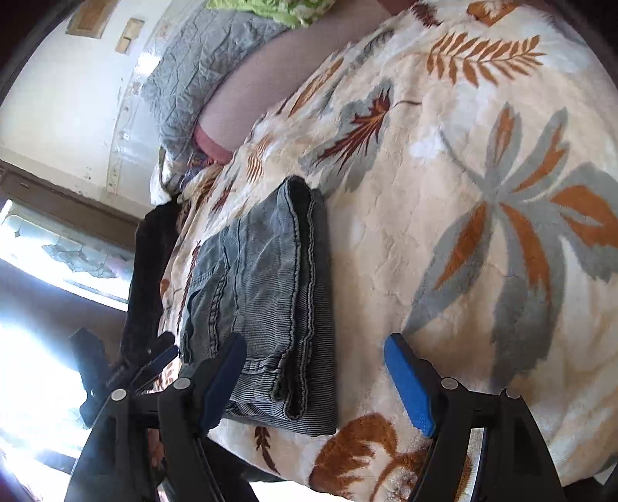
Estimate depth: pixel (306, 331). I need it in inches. 6 inches.
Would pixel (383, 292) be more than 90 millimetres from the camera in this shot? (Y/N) Y.
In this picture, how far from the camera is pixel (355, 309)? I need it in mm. 141 millimetres.
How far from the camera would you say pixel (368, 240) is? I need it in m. 0.15 metres.
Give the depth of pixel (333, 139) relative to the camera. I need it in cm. 23 centimetres.
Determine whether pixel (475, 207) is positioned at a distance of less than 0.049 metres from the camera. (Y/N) N.
